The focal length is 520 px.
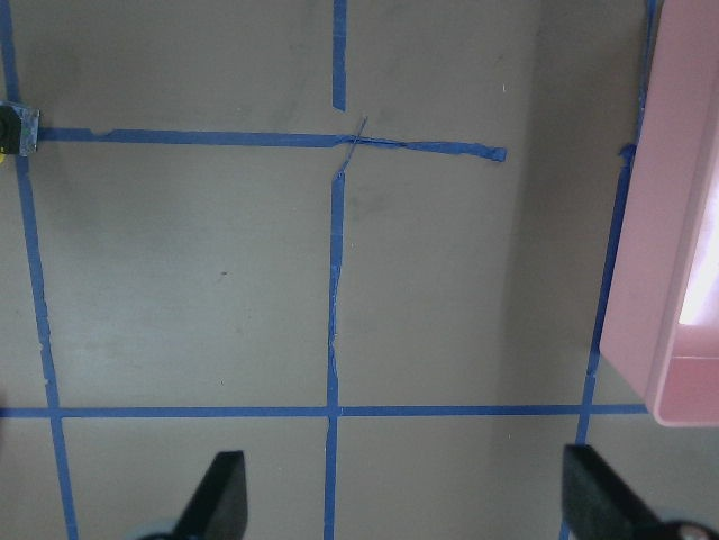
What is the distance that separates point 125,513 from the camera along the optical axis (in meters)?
0.49

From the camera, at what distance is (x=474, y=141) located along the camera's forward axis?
0.42m

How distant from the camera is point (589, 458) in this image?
0.441 ft

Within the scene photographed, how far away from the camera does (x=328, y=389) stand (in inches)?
18.51

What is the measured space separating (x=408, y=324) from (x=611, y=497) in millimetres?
342

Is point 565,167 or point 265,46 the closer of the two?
point 265,46

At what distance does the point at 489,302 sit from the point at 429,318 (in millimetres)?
54

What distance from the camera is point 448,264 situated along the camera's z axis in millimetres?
446

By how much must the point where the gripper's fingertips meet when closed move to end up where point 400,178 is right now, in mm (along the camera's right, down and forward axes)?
(17, -132, 263)

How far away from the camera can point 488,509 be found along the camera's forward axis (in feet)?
1.70

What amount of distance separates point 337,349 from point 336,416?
0.07 m

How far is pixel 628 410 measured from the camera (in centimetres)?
49.7

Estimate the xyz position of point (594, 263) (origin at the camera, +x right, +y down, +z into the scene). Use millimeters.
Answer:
(200, -2, 454)

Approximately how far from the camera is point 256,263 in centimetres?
43.5

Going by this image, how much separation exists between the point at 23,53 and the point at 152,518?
1.369 feet

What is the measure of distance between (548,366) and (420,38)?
1.001 feet

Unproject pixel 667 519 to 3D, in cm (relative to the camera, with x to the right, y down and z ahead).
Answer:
(31.4, 26.3, 53.6)

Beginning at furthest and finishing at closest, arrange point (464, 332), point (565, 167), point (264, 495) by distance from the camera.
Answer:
point (264, 495) → point (464, 332) → point (565, 167)

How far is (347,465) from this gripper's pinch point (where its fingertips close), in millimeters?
358

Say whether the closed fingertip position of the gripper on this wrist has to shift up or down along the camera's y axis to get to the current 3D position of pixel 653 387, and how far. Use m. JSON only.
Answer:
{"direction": "down", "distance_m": 0.029}

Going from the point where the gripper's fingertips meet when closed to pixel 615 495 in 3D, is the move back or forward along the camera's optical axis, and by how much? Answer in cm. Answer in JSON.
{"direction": "back", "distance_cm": 4.3}

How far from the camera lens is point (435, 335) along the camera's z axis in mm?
463

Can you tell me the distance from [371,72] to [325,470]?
35.8cm

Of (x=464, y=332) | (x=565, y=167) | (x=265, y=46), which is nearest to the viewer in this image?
(x=265, y=46)

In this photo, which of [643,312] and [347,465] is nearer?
[643,312]

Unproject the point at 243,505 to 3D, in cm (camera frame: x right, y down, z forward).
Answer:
(-3.4, 6.6, 14.3)
